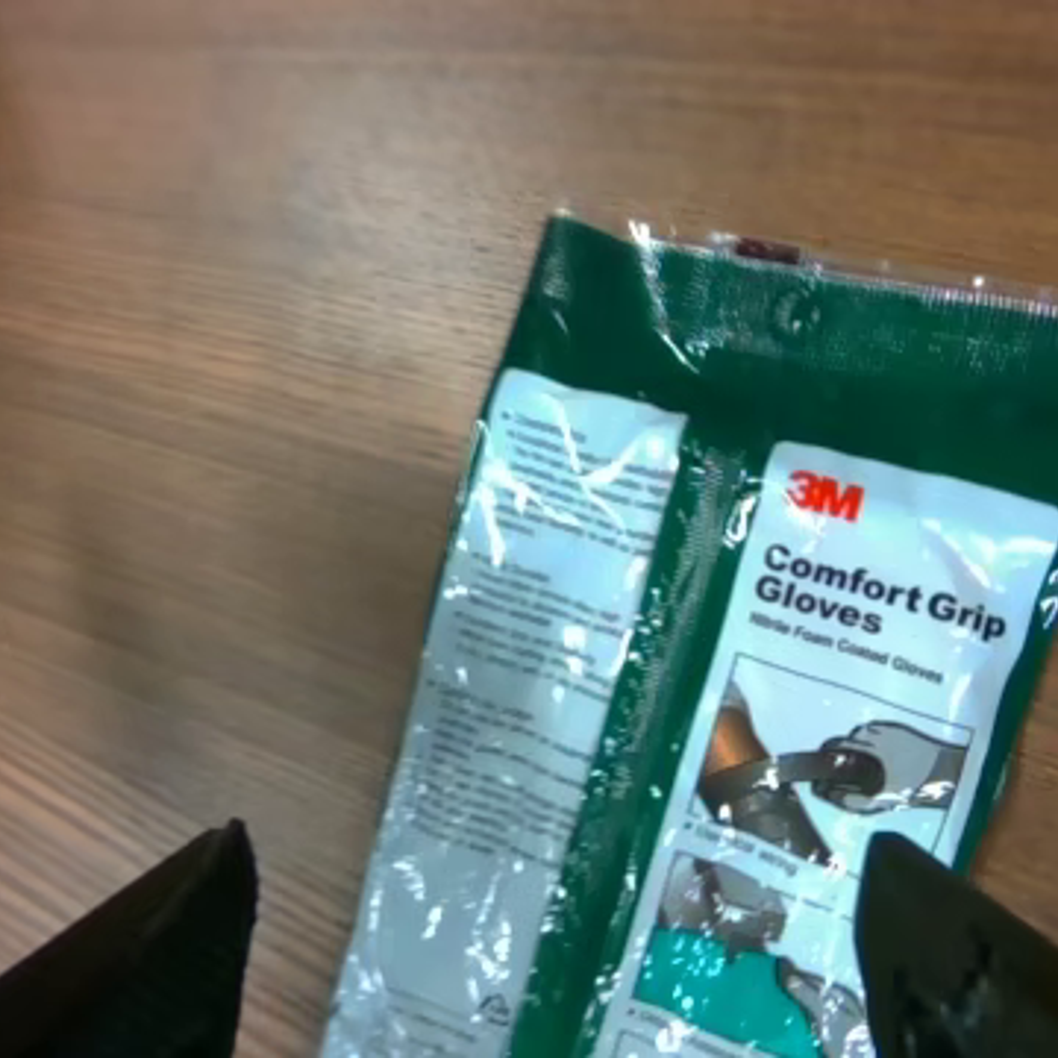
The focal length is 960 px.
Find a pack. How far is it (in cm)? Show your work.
Location: (794, 439)
Edge pixels: (434, 606), (1013, 749)
Span in the image = √((1013 − 434)² + (749 − 606)²) = 596 px
True span ≈ 13.8 cm
Distance = focal length × true span / span in the image = 960 × 13.8 / 596 = 22.2 cm
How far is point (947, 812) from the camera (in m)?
0.201
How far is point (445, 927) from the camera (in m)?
0.243
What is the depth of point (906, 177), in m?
0.211
